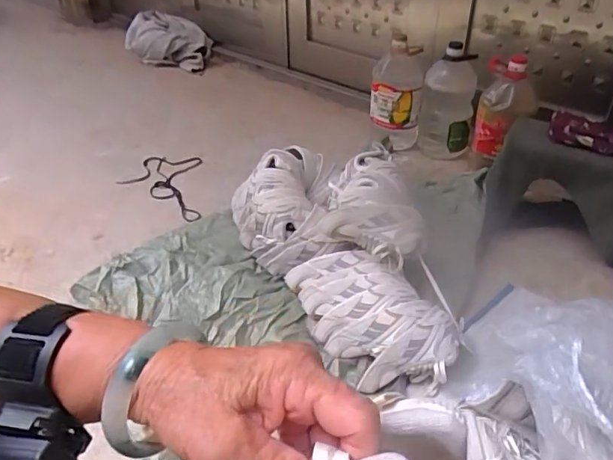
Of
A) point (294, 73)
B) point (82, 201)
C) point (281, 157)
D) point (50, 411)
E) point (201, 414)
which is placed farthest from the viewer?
point (294, 73)

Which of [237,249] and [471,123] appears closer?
[237,249]

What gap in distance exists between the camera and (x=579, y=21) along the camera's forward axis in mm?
1320

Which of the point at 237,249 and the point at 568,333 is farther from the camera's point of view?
the point at 237,249

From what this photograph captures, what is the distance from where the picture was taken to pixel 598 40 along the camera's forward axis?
1.31 metres

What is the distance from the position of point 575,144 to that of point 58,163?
1.52 m

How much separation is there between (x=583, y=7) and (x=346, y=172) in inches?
33.15

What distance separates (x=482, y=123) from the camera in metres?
1.36

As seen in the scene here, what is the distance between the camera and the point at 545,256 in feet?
3.65

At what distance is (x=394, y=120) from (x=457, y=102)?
0.20 meters

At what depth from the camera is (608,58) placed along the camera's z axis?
51.22 inches

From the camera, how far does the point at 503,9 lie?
1.48 m

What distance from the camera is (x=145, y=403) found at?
0.23m

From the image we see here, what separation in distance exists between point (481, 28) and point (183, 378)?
1649 mm

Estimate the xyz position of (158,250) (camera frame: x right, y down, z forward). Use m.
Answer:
(-0.335, 0.048, 1.158)

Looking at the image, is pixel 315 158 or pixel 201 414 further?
pixel 315 158

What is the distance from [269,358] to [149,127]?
1.86 meters

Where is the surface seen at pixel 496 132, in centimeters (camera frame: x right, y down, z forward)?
(52.8, -27.0, 132.4)

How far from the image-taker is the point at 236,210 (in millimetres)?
1250

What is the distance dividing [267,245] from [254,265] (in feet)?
0.20

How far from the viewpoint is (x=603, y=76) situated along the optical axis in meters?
1.32

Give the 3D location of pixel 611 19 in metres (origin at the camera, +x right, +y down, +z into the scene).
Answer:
(0.827, -0.571, 1.272)

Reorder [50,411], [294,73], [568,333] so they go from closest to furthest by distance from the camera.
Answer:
1. [50,411]
2. [568,333]
3. [294,73]
